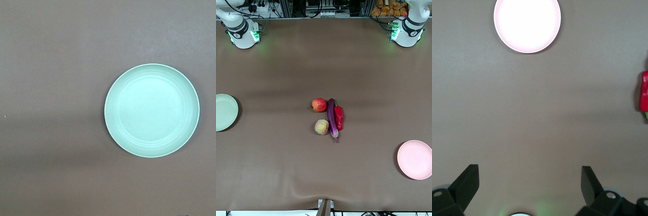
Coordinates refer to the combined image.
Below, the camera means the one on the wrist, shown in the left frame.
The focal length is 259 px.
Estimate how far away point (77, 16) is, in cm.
59.7
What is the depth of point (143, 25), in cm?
59.4
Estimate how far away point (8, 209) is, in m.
0.705
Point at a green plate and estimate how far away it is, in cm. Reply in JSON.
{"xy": [151, 110], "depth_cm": 62.8}
